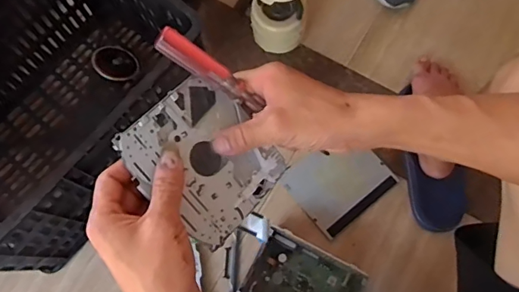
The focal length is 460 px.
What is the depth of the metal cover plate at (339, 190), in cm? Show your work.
Edge pixels: (304, 211), (373, 151)
Physical span ≈ 17.6 cm
Span in the image = √((373 − 304)² + (211 − 151)²) = 91 px
Depth = focal length × physical span ÷ span in the image = 460 × 17.6 ÷ 91 = 89.0 cm
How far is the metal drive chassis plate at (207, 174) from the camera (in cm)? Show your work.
Edge pixels: (149, 109), (252, 212)
Physical span ≈ 12.6 cm
Span in the image = √((252 − 149)² + (212 − 109)²) = 146 px
Depth = focal length × physical span ÷ span in the image = 460 × 12.6 ÷ 146 = 39.7 cm
